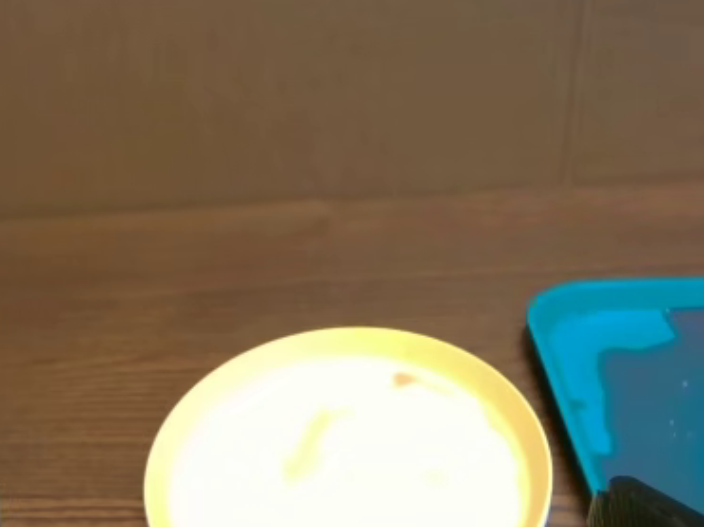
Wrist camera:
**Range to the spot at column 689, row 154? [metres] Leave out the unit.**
0.603

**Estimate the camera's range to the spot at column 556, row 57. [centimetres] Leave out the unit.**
56.5

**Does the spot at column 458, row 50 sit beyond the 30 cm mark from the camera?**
Yes

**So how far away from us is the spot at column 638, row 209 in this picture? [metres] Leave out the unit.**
0.554

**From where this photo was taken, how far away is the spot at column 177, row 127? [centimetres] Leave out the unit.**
60.2

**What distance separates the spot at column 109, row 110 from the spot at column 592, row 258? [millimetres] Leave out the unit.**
461

